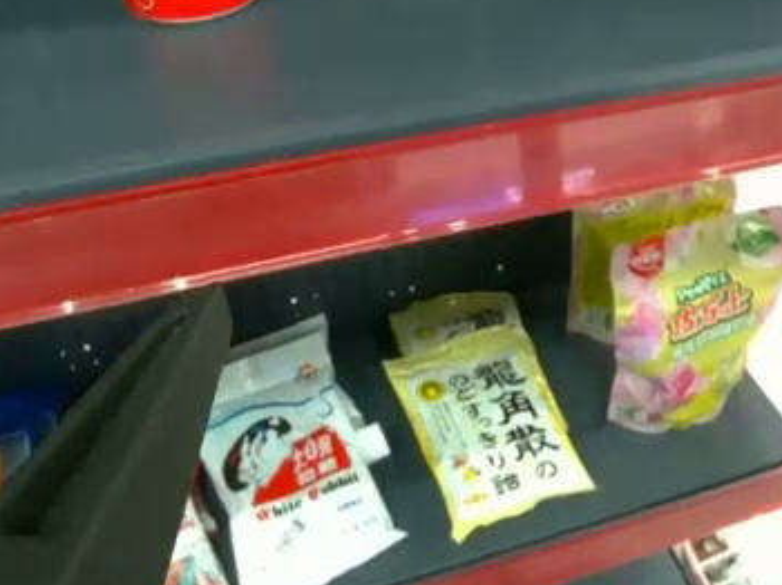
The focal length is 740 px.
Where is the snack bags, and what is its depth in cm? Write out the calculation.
Pixel: (485, 434)
Edge pixels: (423, 452), (553, 398)
Span in pixels = √((553 − 423)² + (452 − 398)²) = 141 px
True span ≈ 13.0 cm
Distance = focal length × true span ÷ span in pixels = 740 × 13.0 ÷ 141 = 68.2 cm
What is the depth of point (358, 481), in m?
0.606
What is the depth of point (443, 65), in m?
0.309
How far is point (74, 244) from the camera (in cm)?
26.1
